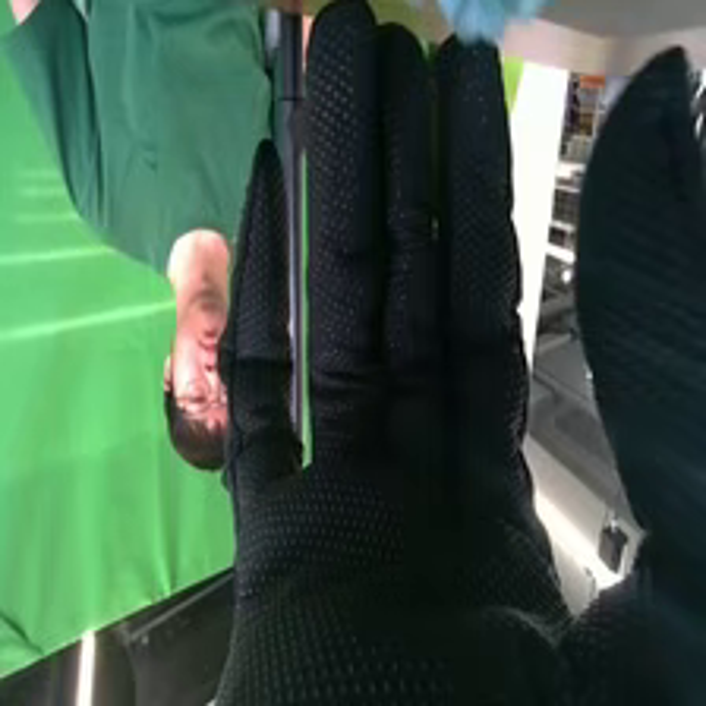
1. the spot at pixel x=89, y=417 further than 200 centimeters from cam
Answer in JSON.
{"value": false}
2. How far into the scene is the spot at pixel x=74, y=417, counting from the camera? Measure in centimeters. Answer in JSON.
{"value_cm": 99.0}
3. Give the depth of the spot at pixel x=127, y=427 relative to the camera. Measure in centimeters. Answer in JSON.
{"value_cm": 108.2}
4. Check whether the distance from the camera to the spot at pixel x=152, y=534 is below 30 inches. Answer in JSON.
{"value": false}
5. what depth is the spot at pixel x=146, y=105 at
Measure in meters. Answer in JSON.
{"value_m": 0.704}
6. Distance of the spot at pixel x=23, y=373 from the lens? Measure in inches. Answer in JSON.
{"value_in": 35.8}
